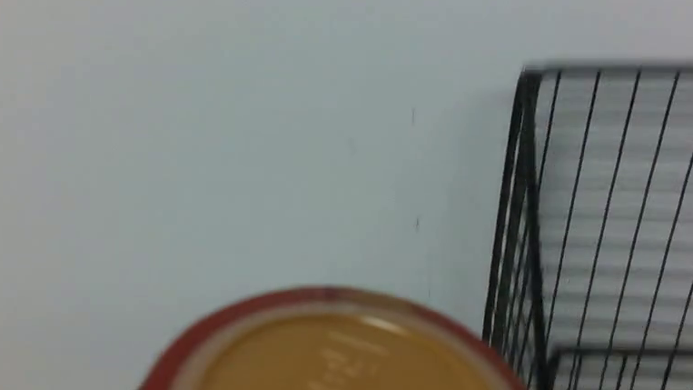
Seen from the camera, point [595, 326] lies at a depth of 38.4 centimeters.
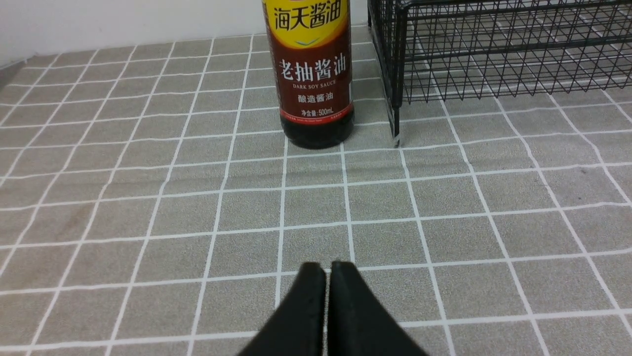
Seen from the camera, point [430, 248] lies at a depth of 29.6 centimeters.
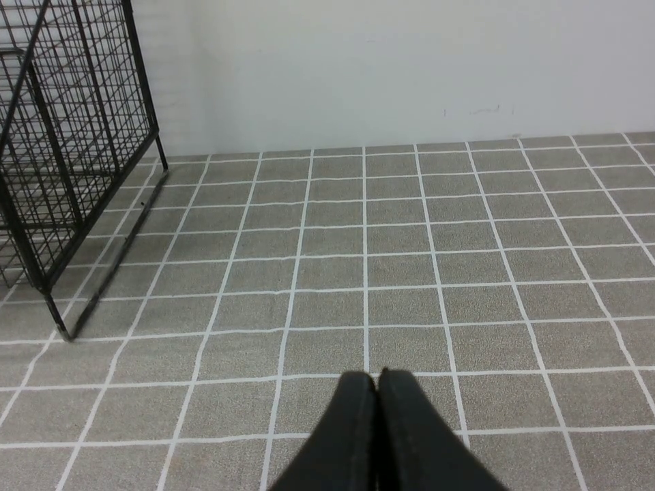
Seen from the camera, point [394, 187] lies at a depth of 52.3 centimeters.
